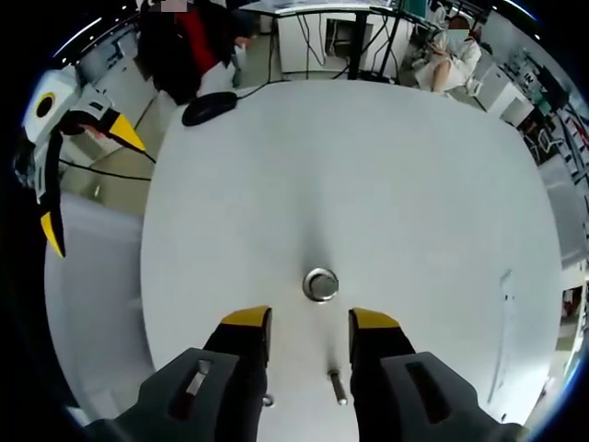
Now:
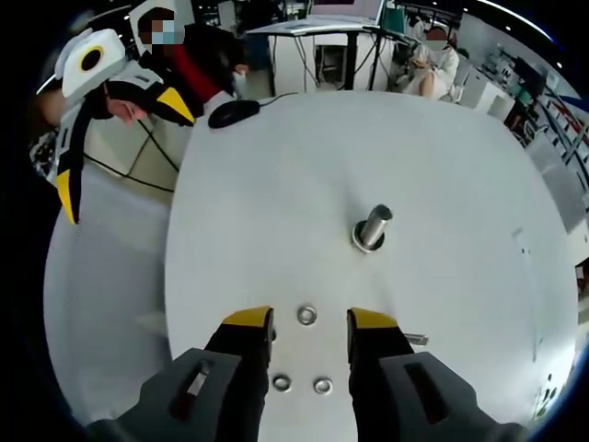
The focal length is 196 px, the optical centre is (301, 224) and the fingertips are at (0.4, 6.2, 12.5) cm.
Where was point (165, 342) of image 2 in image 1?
[145, 343]
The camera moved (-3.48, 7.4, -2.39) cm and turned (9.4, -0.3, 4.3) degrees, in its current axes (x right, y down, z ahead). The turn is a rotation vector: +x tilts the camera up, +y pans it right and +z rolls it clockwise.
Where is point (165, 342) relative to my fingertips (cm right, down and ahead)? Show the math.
Same point in image 1: (145, 343)
Lens distortion: too large to triangulate
Estimated depth: about 16.4 cm
Right of the camera: about -16.8 cm
Down from the camera: about 14.4 cm
From the fingertips = (right, down, depth) - fingertips = (-16.8, 14.4, 16.4) - (0.4, 6.2, 12.5) = (-17.2, 8.2, 3.9) cm
Between the fingers? no
